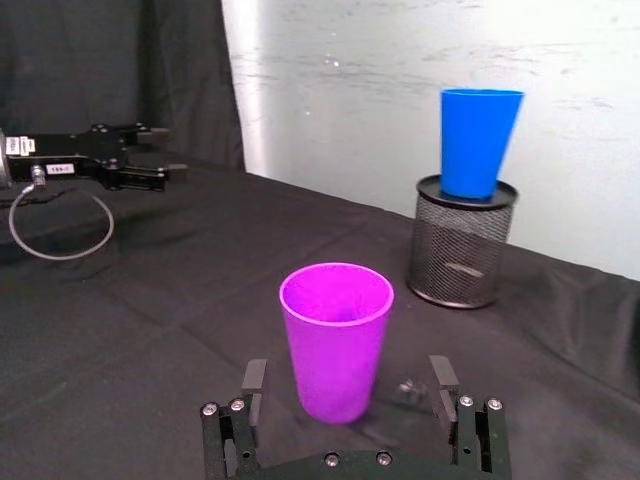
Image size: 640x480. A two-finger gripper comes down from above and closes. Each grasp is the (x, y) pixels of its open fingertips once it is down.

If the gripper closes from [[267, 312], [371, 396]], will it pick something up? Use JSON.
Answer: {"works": true}

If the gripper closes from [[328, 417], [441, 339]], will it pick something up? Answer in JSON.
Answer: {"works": false, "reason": "slips"}

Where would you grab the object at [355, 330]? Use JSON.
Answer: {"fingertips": [[264, 329], [407, 336]]}

